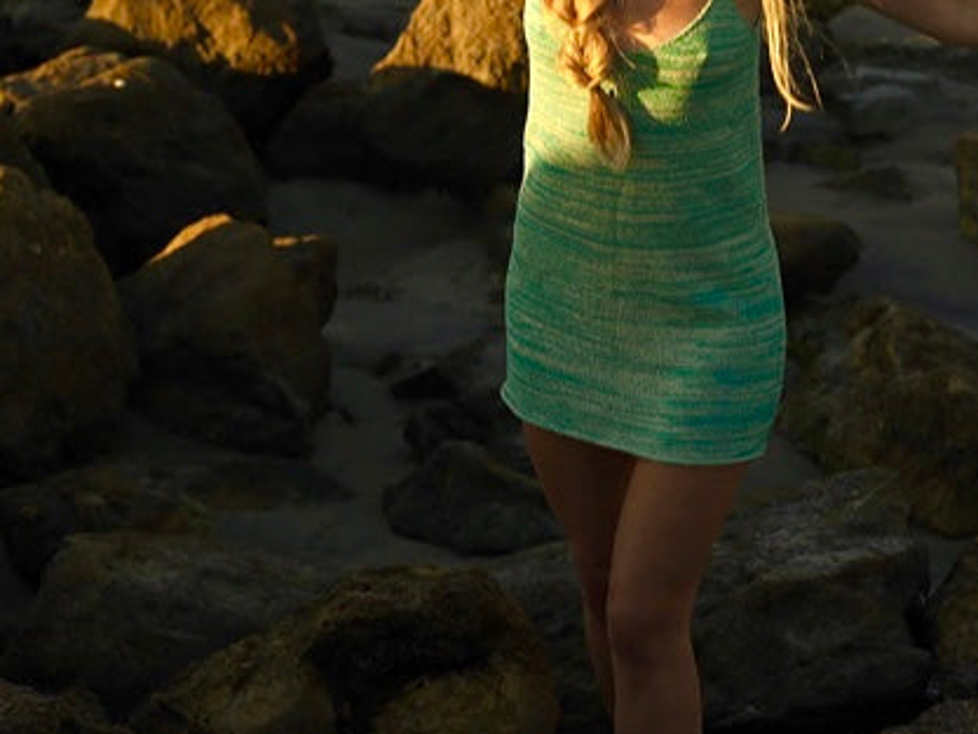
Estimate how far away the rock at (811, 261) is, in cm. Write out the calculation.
Edges: (797, 215), (797, 307)
Physical size ≈ 30.3 cm
Size in pixels = 307 - 215 = 92 px
Focal length ≈ 2350 px
Depth = focal length × physical size / size in pixels = 2350 × 30.3 / 92 = 774.0 cm
